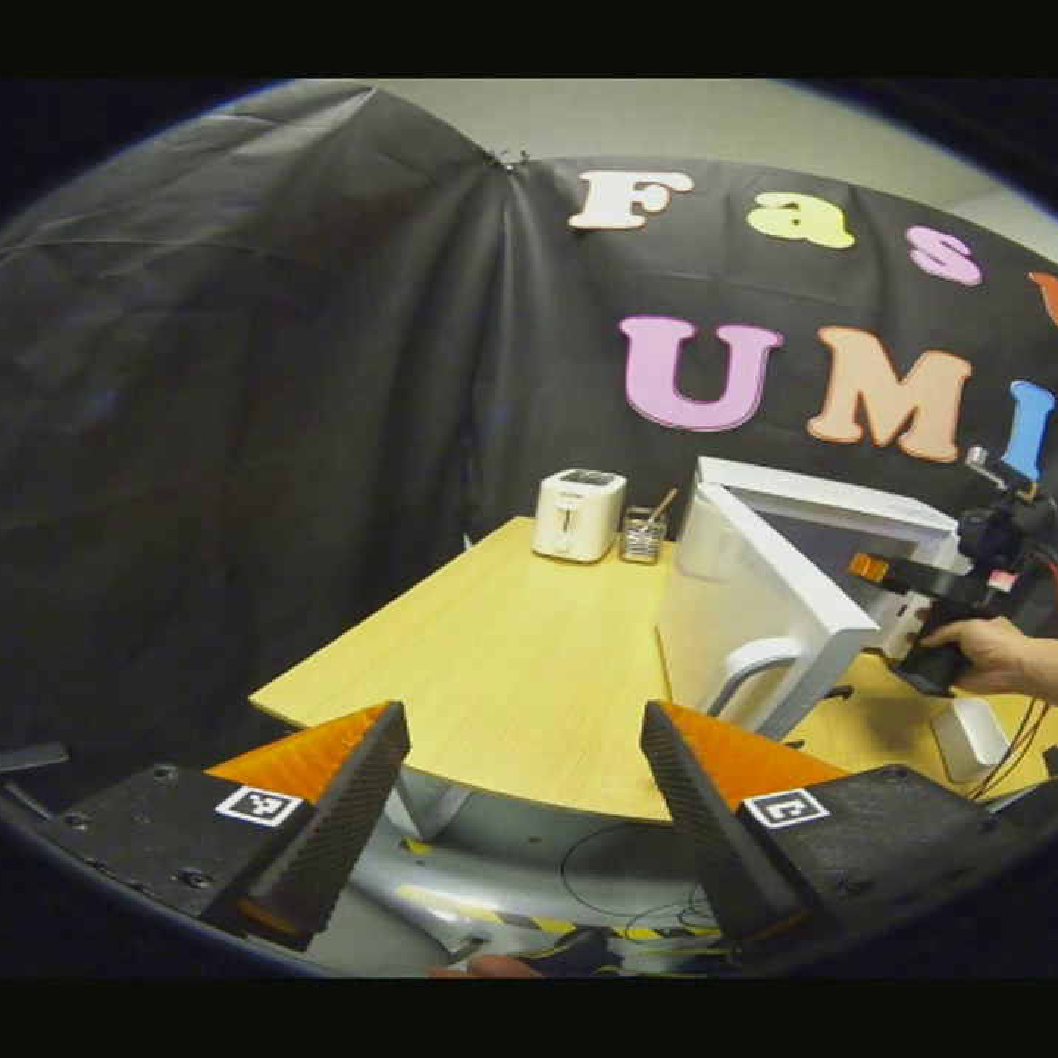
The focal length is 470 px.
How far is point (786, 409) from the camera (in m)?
0.766
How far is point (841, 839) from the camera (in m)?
0.052
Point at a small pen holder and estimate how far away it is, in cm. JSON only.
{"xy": [644, 534], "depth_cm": 84.3}
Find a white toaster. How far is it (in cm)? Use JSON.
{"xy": [579, 497], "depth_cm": 74.2}
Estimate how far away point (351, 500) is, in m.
0.768
